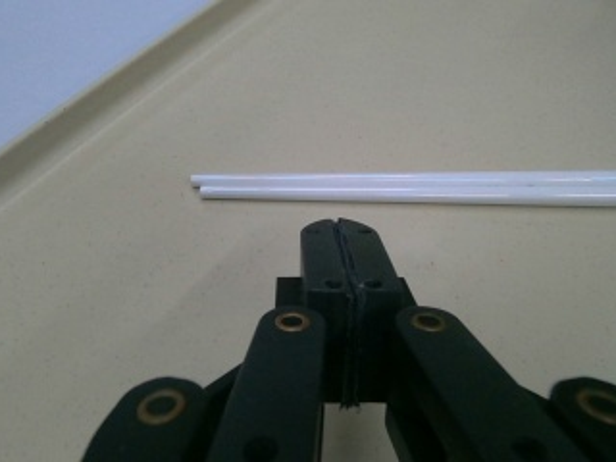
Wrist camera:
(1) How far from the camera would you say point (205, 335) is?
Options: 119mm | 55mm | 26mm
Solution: 119mm
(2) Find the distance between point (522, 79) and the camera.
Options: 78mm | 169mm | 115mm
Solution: 169mm
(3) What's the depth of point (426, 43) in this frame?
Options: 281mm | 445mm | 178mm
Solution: 178mm
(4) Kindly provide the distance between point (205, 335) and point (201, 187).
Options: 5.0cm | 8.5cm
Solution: 5.0cm
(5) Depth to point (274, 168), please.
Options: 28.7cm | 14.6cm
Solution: 14.6cm
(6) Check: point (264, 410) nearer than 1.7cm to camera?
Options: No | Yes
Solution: No
